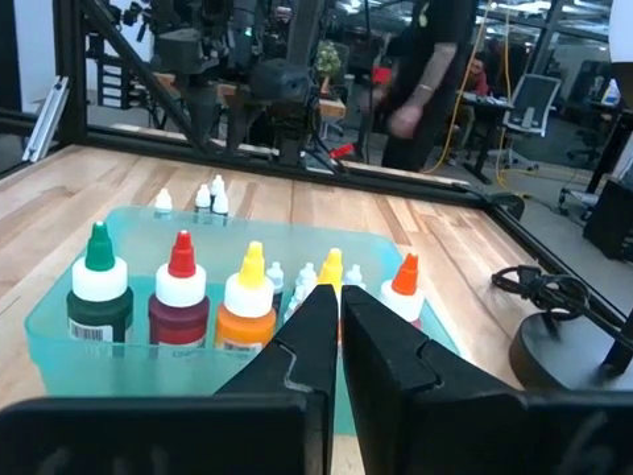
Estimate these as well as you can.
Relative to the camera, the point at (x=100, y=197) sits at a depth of 0.542 metres.
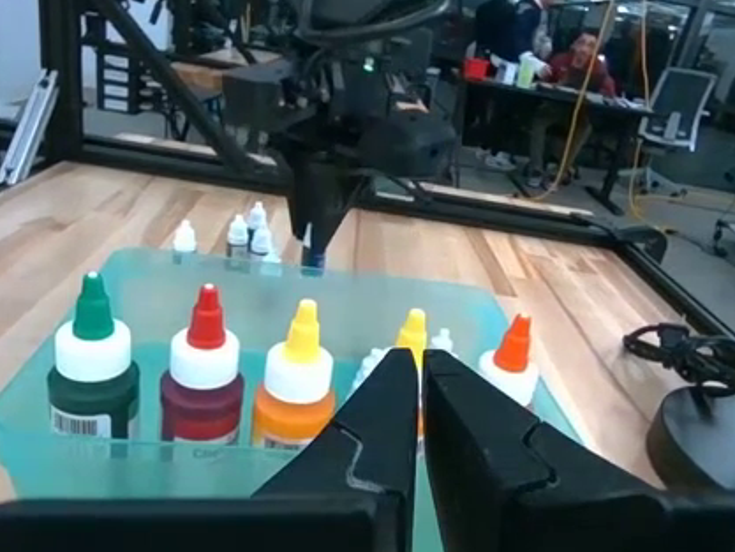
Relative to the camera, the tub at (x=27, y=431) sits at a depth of 0.218 metres.
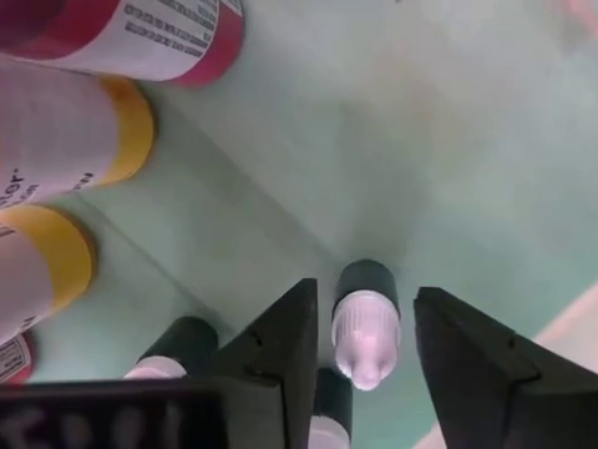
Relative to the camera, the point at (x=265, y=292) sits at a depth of 0.136 metres.
